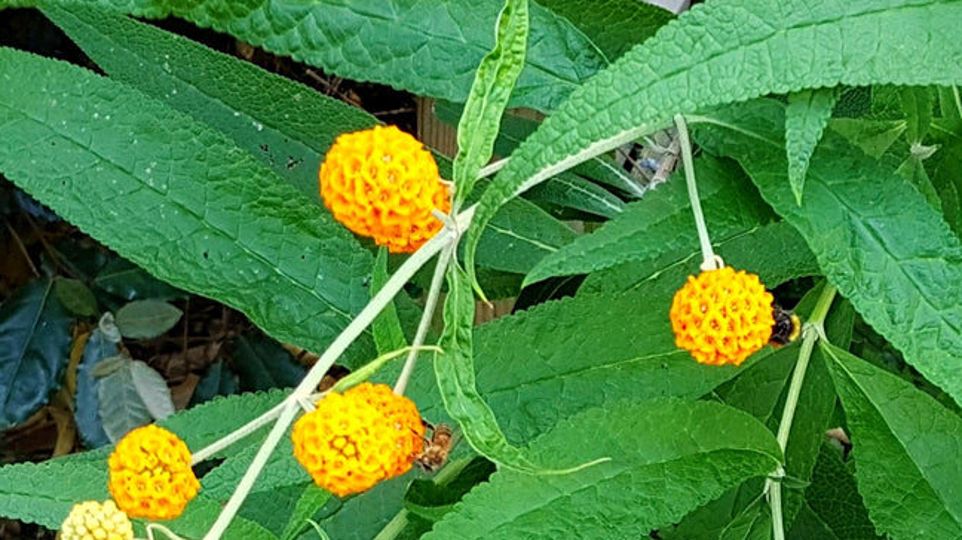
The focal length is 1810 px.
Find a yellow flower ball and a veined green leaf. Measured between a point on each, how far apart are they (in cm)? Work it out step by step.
Yellow flower ball: pixel (386, 189), depth ≈ 30.3 cm
Veined green leaf: pixel (888, 28), depth ≈ 29.0 cm
Offset in the image plane ≈ 8.6 cm
Depth offset = 30.3 - 29.0 = 1.3 cm
Total distance = sqrt(offset in the image plane^2 + depth offset^2) = sqrt(8.6^2 + 1.3^2) = 8.7 cm
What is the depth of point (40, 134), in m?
0.379
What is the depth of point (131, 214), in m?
0.382
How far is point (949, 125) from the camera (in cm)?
34.9
